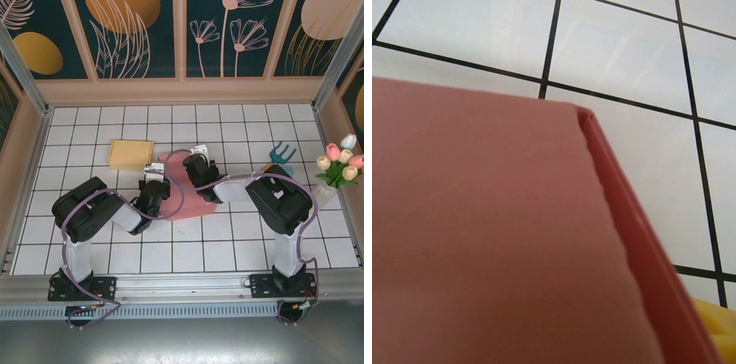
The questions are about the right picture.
distance camera the surface at (730, 135)
A: 192 mm
B: 74 mm
C: 310 mm
D: 119 mm
A
Pick the farther one: the surface at (642, 187) or the surface at (674, 120).
A: the surface at (674, 120)
B: the surface at (642, 187)
A
The surface at (621, 126) — depth?
A: 176 mm
B: 125 mm
A
The surface at (639, 58) — depth?
A: 209 mm
B: 125 mm
A
